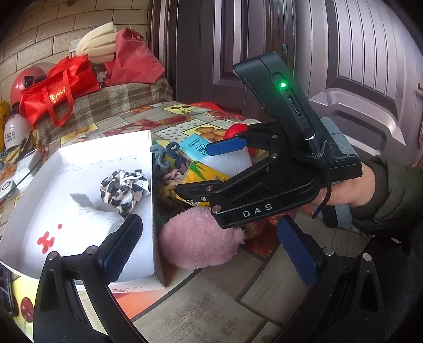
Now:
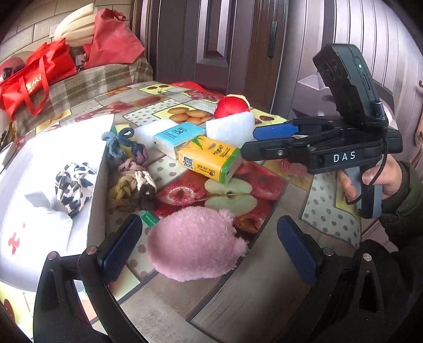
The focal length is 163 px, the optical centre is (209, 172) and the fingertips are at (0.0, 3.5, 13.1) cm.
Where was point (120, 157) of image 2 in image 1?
[167, 167]
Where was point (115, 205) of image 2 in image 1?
[164, 208]
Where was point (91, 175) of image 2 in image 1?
[141, 181]
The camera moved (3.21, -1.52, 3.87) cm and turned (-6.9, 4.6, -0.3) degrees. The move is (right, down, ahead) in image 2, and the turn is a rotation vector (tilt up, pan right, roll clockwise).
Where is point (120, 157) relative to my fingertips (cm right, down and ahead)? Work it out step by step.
Match in image 1: (167, 167)
Lens distortion: too large to triangulate
Depth by eye ~ 18.0 cm
Right of the camera ~ -10.9 cm
Down from the camera ~ -1.9 cm
From the fingertips = (right, down, depth) - fingertips = (-10.9, -1.9, 18.0) - (0.0, 3.5, 13.1) = (-10.9, -5.4, 4.9) cm
Between the fingers? no
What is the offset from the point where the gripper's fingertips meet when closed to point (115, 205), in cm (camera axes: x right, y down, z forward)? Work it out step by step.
Match in image 1: (164, 208)
Lens distortion: too large to triangulate
Depth by eye ~ 14.5 cm
Right of the camera ~ -9.6 cm
Down from the camera ~ 3.4 cm
From the fingertips = (right, down, depth) - fingertips = (-9.6, 3.4, 14.5) - (0.0, 3.5, 13.1) = (-9.6, -0.1, 1.4) cm
Between the fingers? no
